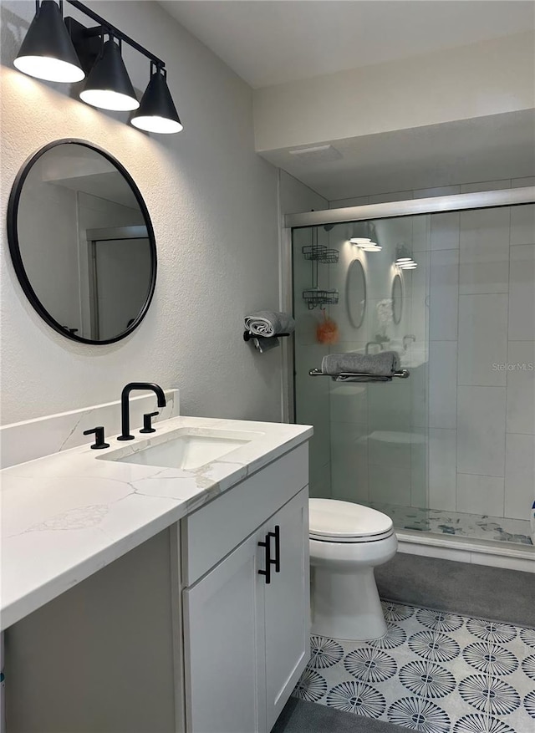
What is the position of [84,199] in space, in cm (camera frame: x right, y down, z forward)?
(-56, -51, 162)

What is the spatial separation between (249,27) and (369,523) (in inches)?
80.7

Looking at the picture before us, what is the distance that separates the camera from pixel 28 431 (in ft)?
4.61

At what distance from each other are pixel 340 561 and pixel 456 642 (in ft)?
1.84

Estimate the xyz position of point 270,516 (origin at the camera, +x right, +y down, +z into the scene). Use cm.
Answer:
(1, 43, 151)

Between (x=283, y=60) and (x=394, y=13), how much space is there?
1.74 ft

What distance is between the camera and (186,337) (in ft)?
7.01

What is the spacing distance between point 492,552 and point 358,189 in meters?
2.27

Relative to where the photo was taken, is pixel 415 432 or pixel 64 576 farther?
pixel 415 432

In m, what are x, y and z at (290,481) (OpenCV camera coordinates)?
(0.07, 0.36, 1.65)

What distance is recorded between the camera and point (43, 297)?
1478 mm

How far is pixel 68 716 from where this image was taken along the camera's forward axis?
47.4 inches

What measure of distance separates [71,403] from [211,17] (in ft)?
5.13

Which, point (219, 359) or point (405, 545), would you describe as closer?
point (219, 359)

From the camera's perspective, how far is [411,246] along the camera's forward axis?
2.93 m

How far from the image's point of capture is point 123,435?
5.34 feet

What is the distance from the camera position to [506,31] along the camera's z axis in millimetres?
2137

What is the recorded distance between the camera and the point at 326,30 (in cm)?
212

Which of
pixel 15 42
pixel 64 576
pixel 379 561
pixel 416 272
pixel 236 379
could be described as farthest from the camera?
pixel 416 272

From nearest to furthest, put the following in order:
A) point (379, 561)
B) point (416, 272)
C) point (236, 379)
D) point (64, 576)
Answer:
point (64, 576), point (379, 561), point (236, 379), point (416, 272)

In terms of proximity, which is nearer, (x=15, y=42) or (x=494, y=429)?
(x=15, y=42)

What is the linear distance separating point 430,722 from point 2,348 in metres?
1.70

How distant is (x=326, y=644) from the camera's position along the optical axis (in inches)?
82.5
